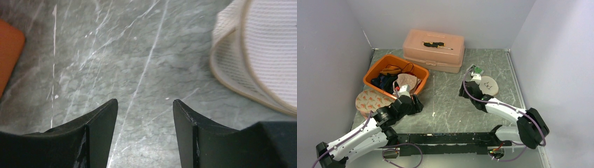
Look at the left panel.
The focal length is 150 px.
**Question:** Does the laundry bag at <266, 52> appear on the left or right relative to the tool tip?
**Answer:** right

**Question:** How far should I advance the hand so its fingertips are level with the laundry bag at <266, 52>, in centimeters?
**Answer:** 6.2 centimeters

